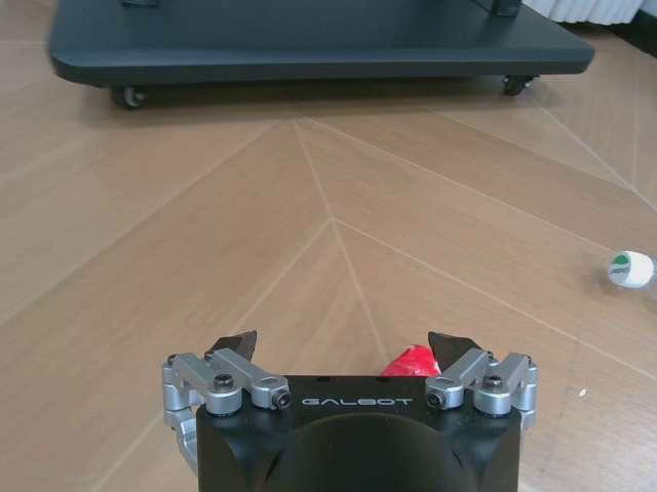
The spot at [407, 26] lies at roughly 543 millimeters from the camera.
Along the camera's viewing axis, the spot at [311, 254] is 367 millimeters out.
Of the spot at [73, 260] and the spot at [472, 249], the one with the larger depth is the spot at [472, 249].
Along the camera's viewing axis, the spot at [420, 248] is 390 millimeters out.
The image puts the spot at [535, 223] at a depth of 437 millimeters.
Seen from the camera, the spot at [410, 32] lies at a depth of 530 millimeters.
